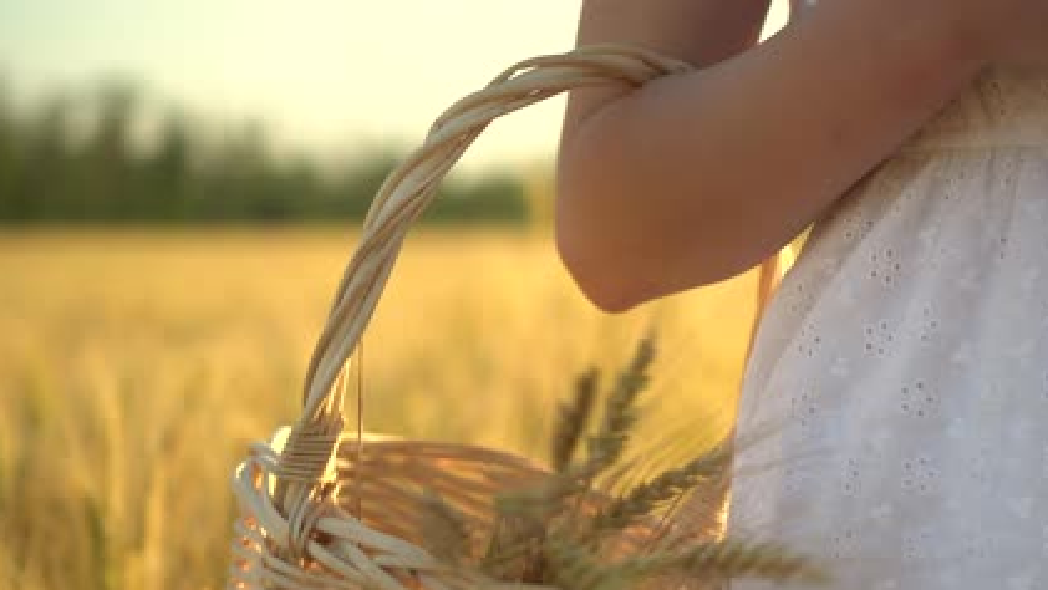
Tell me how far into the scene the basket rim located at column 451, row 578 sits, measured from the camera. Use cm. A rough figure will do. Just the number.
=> 111
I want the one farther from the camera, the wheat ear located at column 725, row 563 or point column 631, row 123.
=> point column 631, row 123
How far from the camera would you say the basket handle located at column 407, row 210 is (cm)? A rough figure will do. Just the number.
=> 118
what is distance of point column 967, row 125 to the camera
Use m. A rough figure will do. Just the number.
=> 1.19
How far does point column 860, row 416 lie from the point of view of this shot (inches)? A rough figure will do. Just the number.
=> 46
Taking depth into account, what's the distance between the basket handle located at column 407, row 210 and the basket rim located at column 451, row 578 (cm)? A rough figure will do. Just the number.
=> 21
